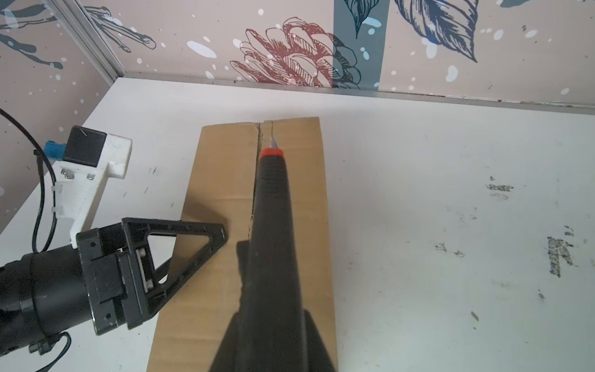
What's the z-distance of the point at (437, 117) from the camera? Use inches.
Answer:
~18.7 in
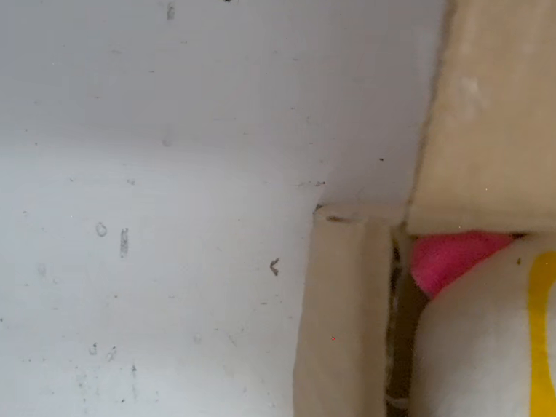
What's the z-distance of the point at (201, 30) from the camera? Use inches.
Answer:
~8.8 in
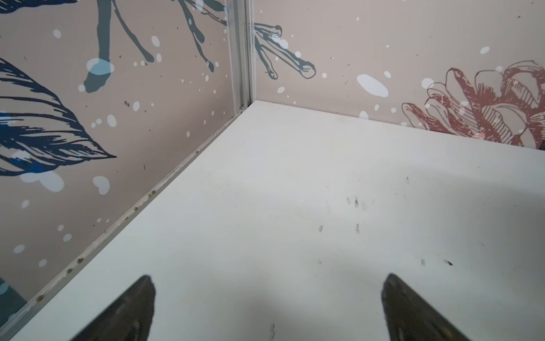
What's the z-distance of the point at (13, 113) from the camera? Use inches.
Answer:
~7.9 in
